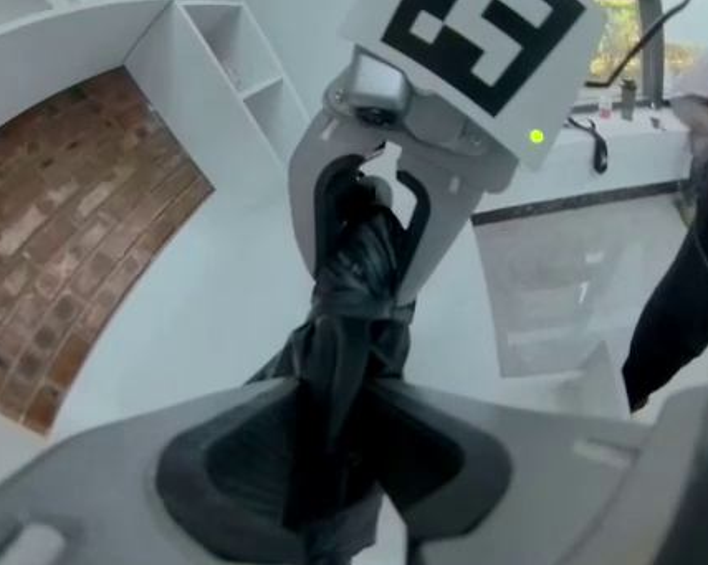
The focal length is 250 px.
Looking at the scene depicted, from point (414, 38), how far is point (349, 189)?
0.366 feet

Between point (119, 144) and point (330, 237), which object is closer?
point (330, 237)

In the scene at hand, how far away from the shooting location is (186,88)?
366 millimetres

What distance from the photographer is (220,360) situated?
318 mm

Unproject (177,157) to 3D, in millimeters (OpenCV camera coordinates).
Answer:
(-489, -350, 546)

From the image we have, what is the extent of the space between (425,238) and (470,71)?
0.09 m

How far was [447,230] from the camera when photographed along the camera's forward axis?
5.34 inches

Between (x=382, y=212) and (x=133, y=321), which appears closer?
(x=382, y=212)

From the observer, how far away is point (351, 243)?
0.17 metres

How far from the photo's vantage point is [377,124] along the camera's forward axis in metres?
0.10

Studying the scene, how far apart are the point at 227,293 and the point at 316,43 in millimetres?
902

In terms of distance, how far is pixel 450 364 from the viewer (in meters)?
0.23

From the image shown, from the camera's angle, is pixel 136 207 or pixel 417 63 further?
pixel 136 207

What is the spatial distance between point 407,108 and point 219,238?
0.53 m

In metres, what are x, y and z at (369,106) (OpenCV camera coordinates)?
(0.008, -0.068, 0.084)

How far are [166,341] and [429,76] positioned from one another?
1.582ft

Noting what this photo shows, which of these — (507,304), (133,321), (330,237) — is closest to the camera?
(330,237)

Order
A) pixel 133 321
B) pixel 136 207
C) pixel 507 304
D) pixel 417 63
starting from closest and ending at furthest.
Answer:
1. pixel 417 63
2. pixel 133 321
3. pixel 136 207
4. pixel 507 304

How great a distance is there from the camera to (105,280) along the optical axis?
37.7cm

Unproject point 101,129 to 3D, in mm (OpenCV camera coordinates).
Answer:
(-567, -345, 337)

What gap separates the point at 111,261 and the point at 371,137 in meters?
0.59

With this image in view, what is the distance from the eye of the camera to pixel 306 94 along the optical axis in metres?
0.79

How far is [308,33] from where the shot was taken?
0.62 metres
